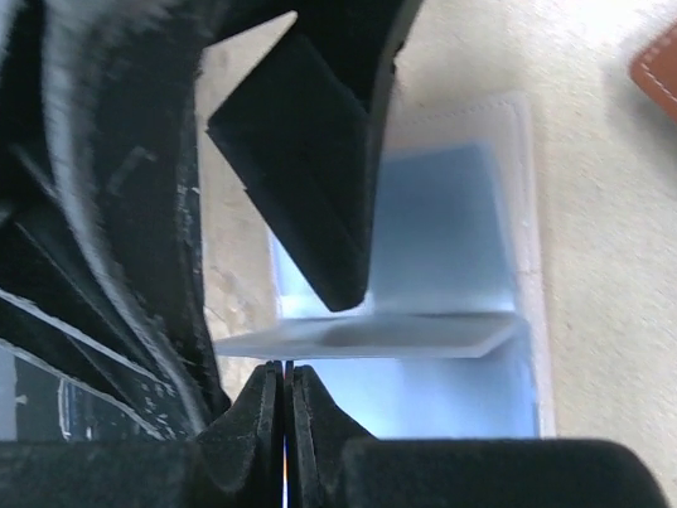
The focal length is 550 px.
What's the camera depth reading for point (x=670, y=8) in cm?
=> 16.7 centimeters
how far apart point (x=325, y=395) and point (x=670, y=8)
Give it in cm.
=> 15.1 centimeters
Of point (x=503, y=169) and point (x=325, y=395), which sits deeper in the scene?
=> point (x=503, y=169)
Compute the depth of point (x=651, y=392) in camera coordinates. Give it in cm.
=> 16.7 centimeters
